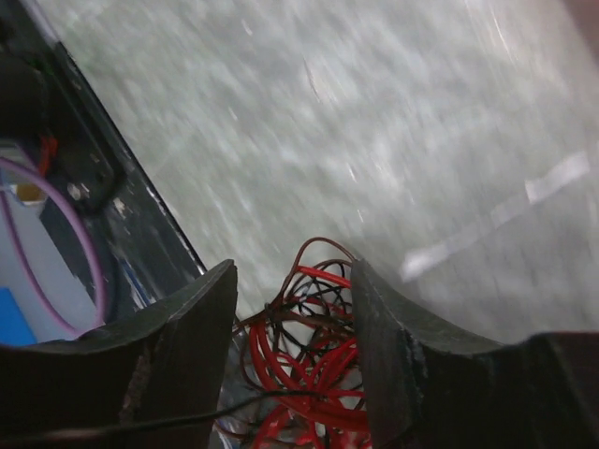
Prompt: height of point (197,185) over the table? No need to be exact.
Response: ~0 centimetres.

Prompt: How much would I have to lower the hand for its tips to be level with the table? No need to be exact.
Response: ~4 centimetres.

